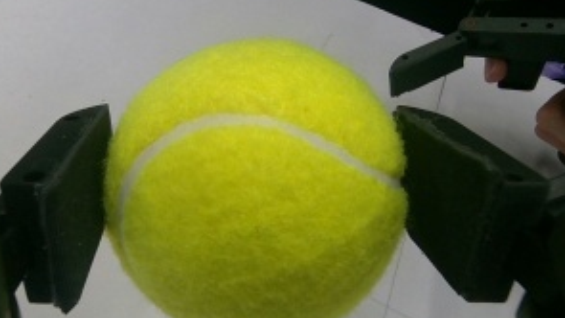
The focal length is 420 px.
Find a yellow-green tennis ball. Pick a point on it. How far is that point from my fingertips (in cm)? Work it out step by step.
Where the fingertips would meet: pixel (242, 152), depth ≈ 10.8 cm
Yellow-green tennis ball: pixel (255, 202), depth ≈ 8.1 cm
Ahead = object depth - fingertip depth = 8.1 - 10.8 = -2.7 cm
Right of the fingertips ≈ 0.1 cm
Down from the fingertips ≈ 1.1 cm
Distance = √(ahead² + right² + down²) = √((-2.7)² + 0.1² + 1.1²) = 2.9 cm
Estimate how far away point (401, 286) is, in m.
0.222
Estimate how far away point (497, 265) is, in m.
0.080
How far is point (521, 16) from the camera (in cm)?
22.1
